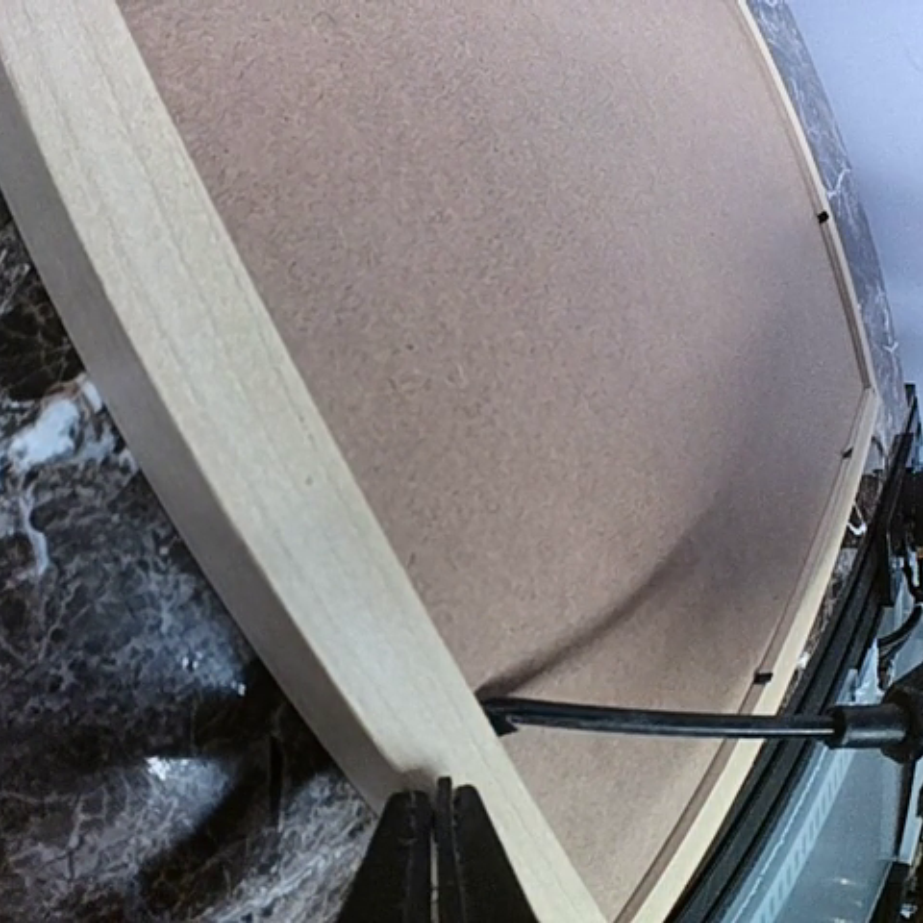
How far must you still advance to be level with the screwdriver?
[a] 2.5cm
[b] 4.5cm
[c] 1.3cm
c
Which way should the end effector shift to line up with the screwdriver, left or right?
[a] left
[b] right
b
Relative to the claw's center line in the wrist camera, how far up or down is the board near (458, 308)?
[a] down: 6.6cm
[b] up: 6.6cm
b
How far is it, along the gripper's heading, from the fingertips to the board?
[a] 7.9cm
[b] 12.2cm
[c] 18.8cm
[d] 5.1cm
d
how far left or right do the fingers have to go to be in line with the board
Right: 0.4cm.
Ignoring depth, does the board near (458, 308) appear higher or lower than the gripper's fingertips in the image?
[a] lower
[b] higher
b
